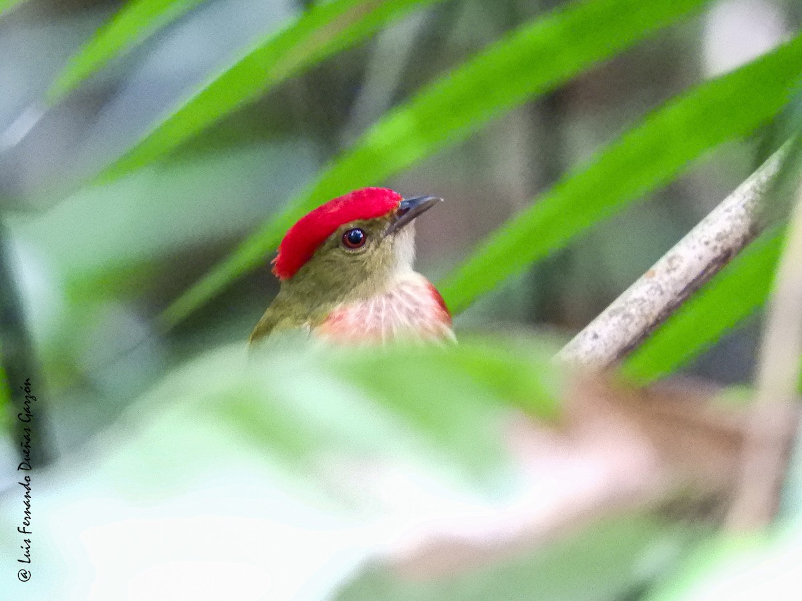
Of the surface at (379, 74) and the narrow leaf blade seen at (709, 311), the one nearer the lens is the narrow leaf blade seen at (709, 311).
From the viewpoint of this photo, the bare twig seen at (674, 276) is twenty-two centimetres away.
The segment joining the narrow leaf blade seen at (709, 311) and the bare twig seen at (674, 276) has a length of one centimetre.
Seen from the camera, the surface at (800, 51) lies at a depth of twenty-one centimetres.
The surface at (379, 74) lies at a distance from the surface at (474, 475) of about seventeen centimetres.
